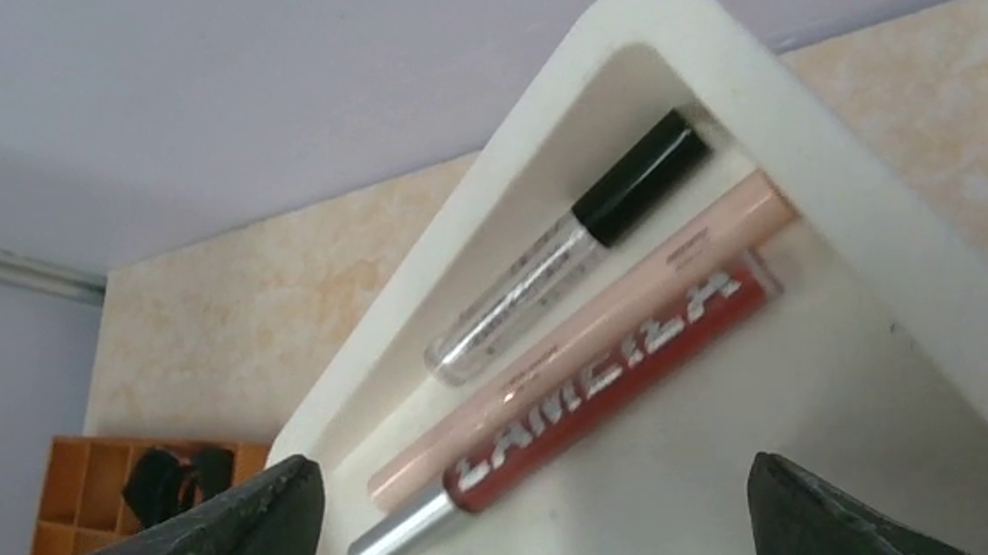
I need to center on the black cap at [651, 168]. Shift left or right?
right
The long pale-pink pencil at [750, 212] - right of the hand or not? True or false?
True.
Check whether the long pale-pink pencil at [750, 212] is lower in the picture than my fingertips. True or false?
False.
